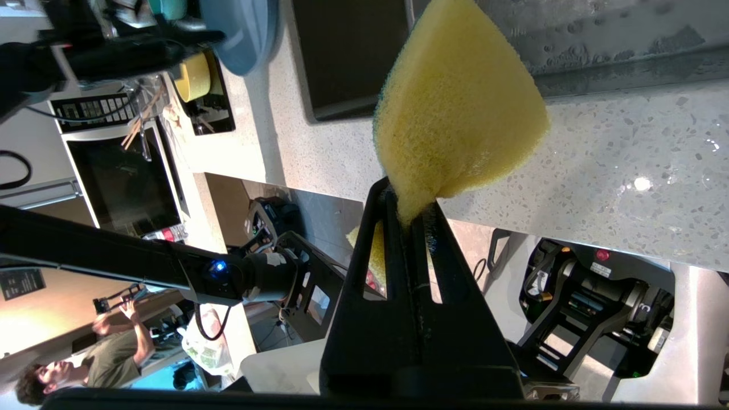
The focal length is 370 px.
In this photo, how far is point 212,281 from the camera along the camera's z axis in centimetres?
55.9

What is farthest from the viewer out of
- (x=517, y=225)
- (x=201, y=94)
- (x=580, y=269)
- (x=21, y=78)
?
(x=580, y=269)

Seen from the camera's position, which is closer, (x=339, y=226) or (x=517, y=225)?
(x=517, y=225)

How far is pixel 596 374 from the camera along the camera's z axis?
3.297 feet

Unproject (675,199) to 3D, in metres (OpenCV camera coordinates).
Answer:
(0.175, -0.004, 0.204)

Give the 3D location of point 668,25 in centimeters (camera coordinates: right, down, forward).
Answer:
(27.9, -16.8, 33.3)

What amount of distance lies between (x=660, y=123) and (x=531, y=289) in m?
0.938

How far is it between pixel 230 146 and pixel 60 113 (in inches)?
29.10

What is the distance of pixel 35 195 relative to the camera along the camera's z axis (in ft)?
4.775

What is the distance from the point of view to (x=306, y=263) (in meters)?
0.668

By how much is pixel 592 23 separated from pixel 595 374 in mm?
991

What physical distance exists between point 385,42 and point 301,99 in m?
0.171

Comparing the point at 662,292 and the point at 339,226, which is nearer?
the point at 662,292

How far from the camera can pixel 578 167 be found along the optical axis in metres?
0.241

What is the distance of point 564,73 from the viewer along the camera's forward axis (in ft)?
1.349

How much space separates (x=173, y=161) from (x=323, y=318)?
98.4 centimetres

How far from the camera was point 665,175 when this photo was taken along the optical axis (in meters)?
0.205

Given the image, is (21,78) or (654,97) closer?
(654,97)

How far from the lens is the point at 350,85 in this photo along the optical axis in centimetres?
54.2

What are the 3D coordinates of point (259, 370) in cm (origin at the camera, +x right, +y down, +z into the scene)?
(-9.7, 14.9, 33.2)

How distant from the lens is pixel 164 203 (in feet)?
4.476

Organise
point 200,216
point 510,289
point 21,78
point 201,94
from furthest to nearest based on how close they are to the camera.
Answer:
point 200,216
point 510,289
point 201,94
point 21,78

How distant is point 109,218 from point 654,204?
150.3 centimetres
